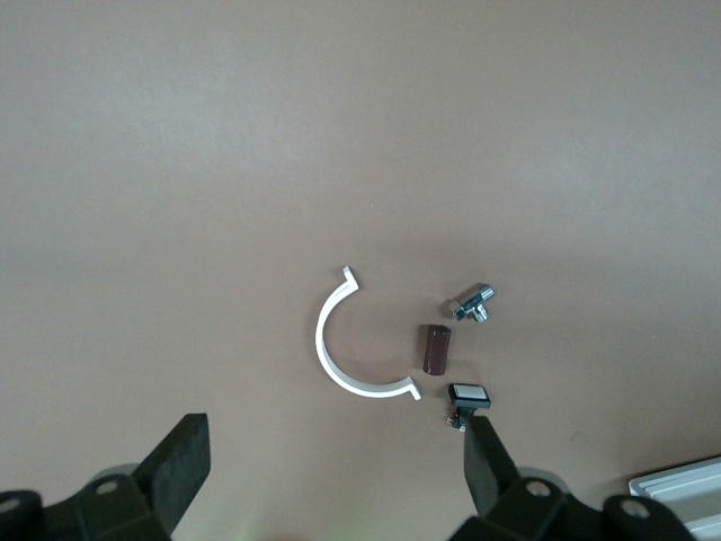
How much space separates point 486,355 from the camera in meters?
0.595

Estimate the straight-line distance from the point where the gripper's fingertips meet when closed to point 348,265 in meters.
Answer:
0.404

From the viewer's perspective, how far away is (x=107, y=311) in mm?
563

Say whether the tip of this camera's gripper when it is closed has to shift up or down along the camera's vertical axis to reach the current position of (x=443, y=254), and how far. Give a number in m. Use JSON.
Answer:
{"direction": "up", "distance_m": 0.089}

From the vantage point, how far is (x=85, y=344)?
57.1cm

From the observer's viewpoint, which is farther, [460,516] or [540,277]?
[460,516]

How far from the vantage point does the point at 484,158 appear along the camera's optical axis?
53.7 cm

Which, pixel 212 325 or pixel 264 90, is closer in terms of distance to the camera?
pixel 264 90

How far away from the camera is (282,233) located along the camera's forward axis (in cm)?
54.9

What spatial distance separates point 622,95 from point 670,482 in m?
0.540

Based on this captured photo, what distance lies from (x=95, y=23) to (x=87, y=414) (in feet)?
1.614

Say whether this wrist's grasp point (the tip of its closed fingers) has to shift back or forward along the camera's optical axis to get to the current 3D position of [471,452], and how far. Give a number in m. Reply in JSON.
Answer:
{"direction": "back", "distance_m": 0.019}

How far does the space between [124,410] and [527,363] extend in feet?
1.829

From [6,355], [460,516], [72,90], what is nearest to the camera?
[72,90]

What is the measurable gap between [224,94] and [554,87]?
39.4cm

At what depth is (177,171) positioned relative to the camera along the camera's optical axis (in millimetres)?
528

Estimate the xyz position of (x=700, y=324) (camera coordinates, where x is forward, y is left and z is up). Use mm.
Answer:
(596, -463, -67)

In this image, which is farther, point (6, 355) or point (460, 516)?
point (460, 516)

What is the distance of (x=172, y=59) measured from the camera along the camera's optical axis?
1.639ft

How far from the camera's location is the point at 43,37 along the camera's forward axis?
49.0 centimetres

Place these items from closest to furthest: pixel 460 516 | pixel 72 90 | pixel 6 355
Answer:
pixel 72 90 → pixel 6 355 → pixel 460 516

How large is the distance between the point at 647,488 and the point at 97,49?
91.5 centimetres

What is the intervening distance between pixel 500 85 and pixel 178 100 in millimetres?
382

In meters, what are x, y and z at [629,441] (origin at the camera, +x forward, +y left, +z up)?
(0.633, -0.388, -0.243)

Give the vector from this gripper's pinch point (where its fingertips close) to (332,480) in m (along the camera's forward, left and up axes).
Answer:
(0.464, 0.035, -0.235)

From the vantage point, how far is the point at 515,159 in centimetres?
53.9

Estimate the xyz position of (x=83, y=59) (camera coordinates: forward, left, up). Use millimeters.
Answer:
(496, 321, 248)
